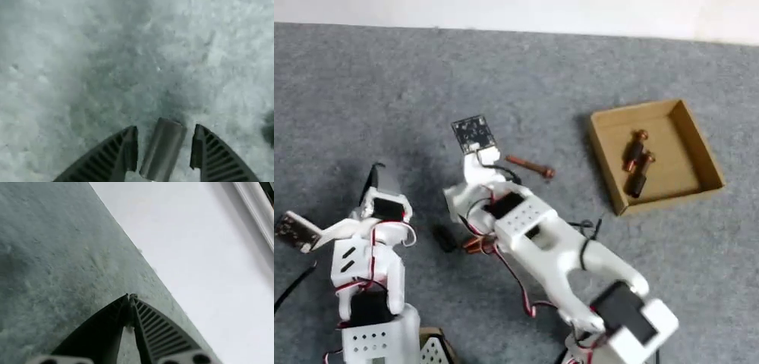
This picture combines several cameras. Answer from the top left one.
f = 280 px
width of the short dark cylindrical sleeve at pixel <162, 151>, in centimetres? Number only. 1.7
